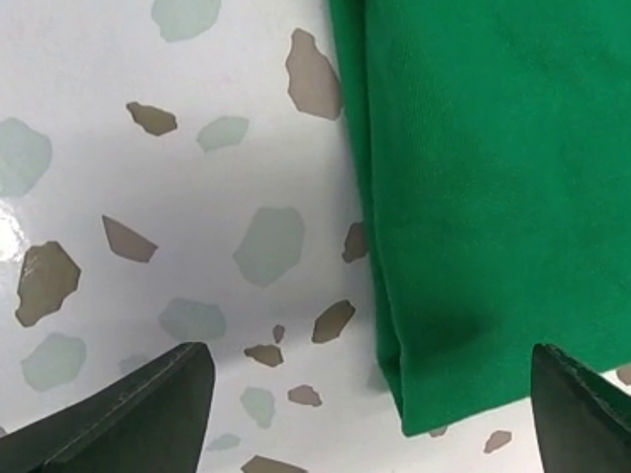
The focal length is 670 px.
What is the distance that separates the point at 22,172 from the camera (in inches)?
5.67

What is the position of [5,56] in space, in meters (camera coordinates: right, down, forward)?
(-0.059, -0.034, 0.136)

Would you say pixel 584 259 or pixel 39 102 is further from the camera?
pixel 584 259

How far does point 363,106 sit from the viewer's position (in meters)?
0.153

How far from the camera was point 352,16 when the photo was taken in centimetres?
14.5

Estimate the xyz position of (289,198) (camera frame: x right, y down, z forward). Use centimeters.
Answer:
(-0.6, -0.9, 15.9)

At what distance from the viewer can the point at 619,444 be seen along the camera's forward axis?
3.33 inches

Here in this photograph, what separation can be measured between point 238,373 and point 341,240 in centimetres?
4.3

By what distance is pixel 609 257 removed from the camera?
0.563ft

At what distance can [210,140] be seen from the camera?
0.150 meters

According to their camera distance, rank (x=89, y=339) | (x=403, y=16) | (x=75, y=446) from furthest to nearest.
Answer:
1. (x=89, y=339)
2. (x=403, y=16)
3. (x=75, y=446)

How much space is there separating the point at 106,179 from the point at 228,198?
0.026 meters

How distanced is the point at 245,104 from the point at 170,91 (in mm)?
16

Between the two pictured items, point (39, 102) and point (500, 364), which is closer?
point (39, 102)

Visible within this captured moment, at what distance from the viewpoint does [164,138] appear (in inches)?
5.82

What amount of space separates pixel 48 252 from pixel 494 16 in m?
0.111

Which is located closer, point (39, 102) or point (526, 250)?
point (39, 102)

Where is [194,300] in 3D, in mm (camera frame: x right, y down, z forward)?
(-28, 15, 163)

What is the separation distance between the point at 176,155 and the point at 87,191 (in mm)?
20

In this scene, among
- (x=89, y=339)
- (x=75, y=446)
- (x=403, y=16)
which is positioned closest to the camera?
(x=75, y=446)

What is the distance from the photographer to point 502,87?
0.490 ft

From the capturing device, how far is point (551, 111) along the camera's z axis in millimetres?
154

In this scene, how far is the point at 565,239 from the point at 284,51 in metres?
0.085
